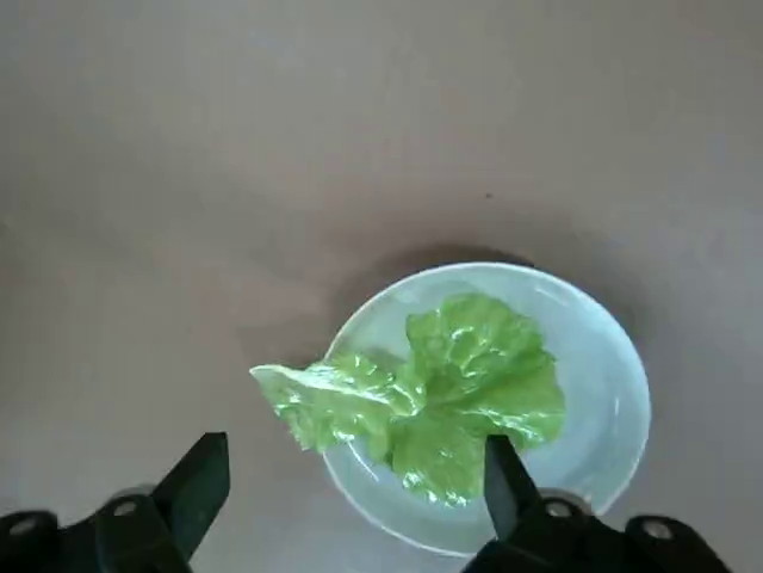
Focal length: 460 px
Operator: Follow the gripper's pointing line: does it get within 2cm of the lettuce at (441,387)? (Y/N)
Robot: N
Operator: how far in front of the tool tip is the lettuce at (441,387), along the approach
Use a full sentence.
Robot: Along the tool axis, the lettuce at (441,387) sits beyond the tool tip by 104mm.
